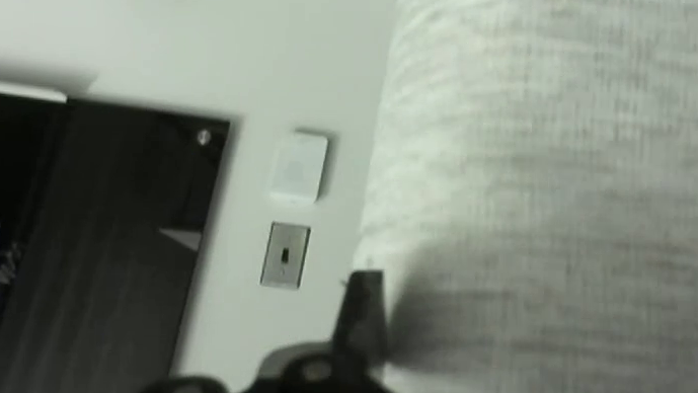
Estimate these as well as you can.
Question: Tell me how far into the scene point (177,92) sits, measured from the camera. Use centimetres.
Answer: roughly 146.5 centimetres

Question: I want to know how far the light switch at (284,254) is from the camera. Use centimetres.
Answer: roughly 136.5 centimetres

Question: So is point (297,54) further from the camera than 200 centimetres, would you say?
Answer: no

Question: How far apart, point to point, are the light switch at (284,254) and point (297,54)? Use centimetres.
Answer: roughly 39.5 centimetres

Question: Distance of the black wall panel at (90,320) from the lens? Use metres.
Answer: roughly 1.360 metres

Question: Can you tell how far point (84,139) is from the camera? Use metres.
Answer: roughly 1.447 metres

